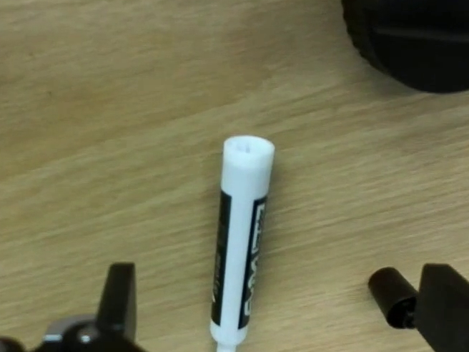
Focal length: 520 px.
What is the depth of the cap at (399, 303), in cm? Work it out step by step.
True size ≈ 2.9 cm
Edge pixels: (380, 269), (413, 327)
Apparent size = sqrt((413 - 380)^2 + (327 - 269)^2) = 67 px
Depth = focal length * true size / apparent size = 520 * 2.9 / 67 = 22.5 cm
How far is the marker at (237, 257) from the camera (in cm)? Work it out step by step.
True size ≈ 1.6 cm
Edge pixels: (216, 255), (257, 260)
Apparent size = sqrt((257 - 216)^2 + (260 - 255)^2) = 41 px
Depth = focal length * true size / apparent size = 520 * 1.6 / 41 = 20.3 cm
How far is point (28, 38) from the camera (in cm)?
17.3
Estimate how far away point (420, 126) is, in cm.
20.6
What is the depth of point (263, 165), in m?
0.18
